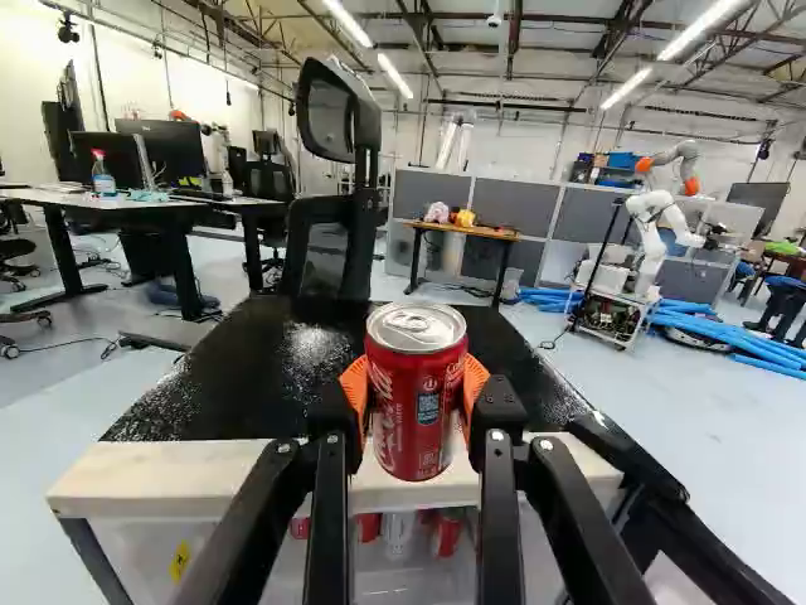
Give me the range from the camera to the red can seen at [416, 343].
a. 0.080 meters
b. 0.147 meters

b. 0.147 meters

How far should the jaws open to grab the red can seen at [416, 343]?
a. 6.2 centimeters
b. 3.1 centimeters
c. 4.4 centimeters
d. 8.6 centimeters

c. 4.4 centimeters

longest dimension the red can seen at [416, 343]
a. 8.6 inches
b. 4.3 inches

b. 4.3 inches

